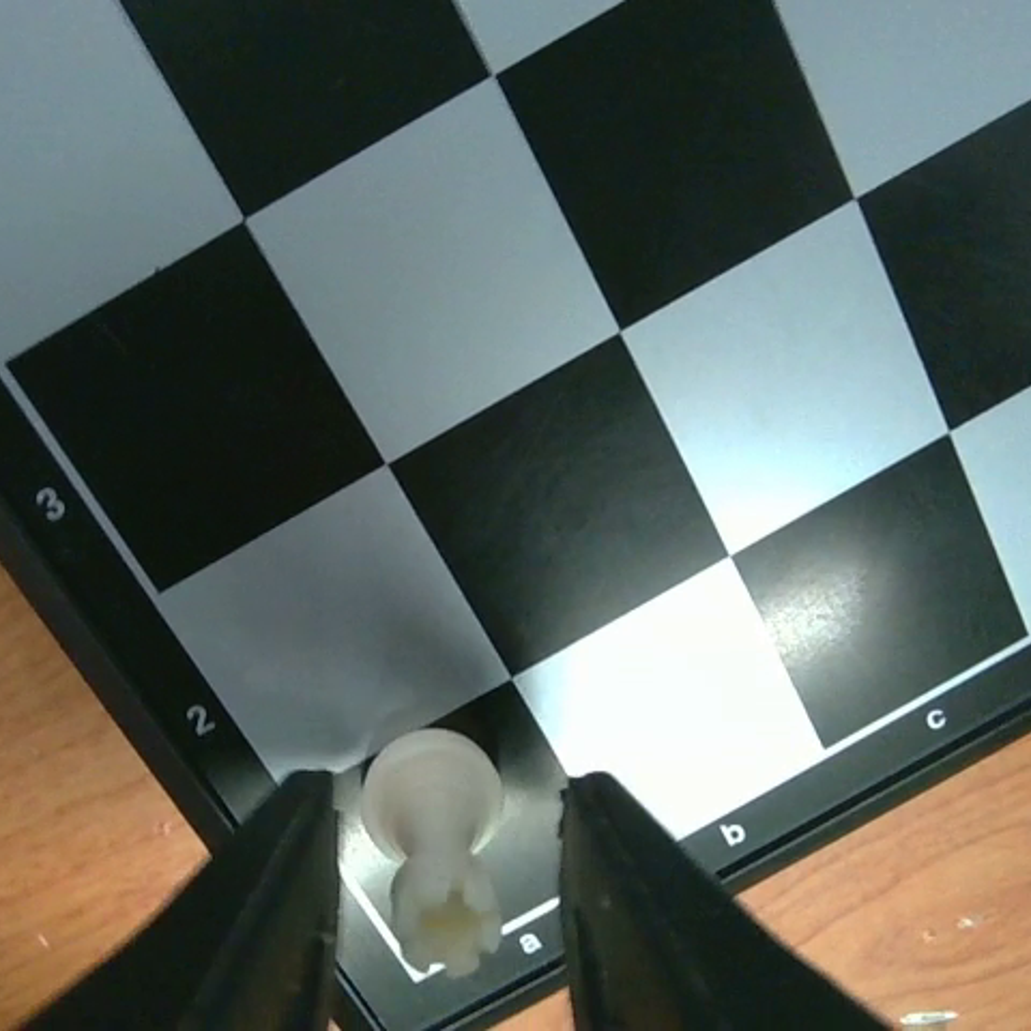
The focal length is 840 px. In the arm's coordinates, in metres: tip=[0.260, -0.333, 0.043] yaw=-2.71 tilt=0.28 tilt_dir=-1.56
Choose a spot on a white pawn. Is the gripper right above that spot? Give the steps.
White pawn: at (434, 793)
Where the gripper would land: (451, 825)
Error right in the image ≈ -0.001 m
Error up in the image ≈ 0.002 m
Image right, in the arm's axes = (cos(yaw), sin(yaw)) = (cos(-2.71), sin(-2.71)) = (-0.908, -0.418)
Image up, in the arm's axes = (-sin(yaw), cos(yaw)) = (0.418, -0.908)
Move = error right × image right + error up × image up = -0.001 × (-0.908, -0.418) + 0.002 × (0.418, -0.908) = (0.002, -0.001) m
Target = tip + move = (0.260, -0.333) + (0.002, -0.001) = (0.262, -0.334) m
Length of the move = √(0.002² + (-0.001)²) = 0.002 m
Lined up (within 0.02 m)? 0.002 < 0.02, so yes
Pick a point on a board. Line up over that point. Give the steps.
Board: at (587, 385)
Where the gripper would land: (451, 825)
Error right in the image ≈ 0.018 m
Error up in the image ≈ 0.049 m
Image right, in the arm's axes = (cos(yaw), sin(yaw)) = (cos(-2.71), sin(-2.71)) = (-0.908, -0.418)
Image up, in the arm's axes = (-sin(yaw), cos(yaw)) = (0.418, -0.908)
Move = error right × image right + error up × image up = 0.018 × (-0.908, -0.418) + 0.049 × (0.418, -0.908) = (0.004, -0.052) m
Target = tip + move = (0.260, -0.333) + (0.004, -0.052) = (0.264, -0.385) m
Length of the move = √(0.004² + (-0.052)²) = 0.052 m
Lined up to begin with (within 0.02 m)? 0.052 ≥ 0.02, so no
